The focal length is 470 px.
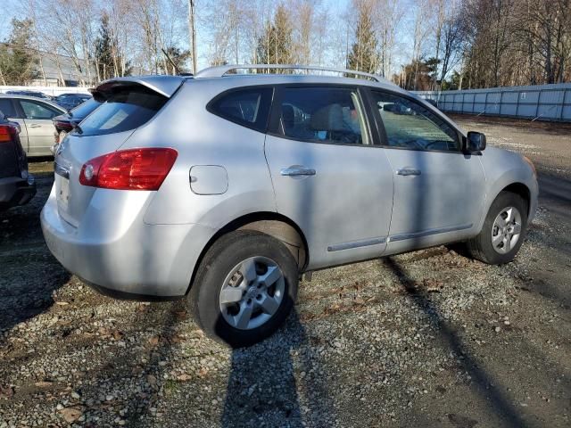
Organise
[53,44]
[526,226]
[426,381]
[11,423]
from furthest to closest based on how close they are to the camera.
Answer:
[53,44] > [526,226] > [426,381] > [11,423]

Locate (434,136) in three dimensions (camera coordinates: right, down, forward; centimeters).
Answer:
(133, -69, 420)

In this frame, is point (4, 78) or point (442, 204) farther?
point (4, 78)

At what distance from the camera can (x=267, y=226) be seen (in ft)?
10.8

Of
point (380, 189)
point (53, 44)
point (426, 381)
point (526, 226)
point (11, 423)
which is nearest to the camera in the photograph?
point (11, 423)

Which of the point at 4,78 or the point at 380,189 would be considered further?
the point at 4,78

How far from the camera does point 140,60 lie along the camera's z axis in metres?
53.8

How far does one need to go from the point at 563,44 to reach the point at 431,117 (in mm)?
42283

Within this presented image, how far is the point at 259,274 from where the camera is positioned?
3.21 meters

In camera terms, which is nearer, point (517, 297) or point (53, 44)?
point (517, 297)

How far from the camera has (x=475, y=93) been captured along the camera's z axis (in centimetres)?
4234

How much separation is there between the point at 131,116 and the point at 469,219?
307cm

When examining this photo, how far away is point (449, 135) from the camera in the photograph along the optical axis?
13.8 ft

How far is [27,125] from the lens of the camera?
10.9 m

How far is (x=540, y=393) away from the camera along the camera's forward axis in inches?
109

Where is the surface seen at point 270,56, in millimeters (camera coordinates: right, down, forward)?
(-1778, -19020, 57031)

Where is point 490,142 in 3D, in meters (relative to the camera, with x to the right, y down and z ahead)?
(7.99, -2.80, 18.42)

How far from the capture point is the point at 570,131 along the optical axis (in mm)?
23438

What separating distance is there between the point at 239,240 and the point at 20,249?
3331 millimetres

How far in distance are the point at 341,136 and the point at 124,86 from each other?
1.63 m

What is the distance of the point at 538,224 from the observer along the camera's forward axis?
632 cm

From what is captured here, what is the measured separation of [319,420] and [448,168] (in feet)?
8.14

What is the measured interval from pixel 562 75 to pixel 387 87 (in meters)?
43.9
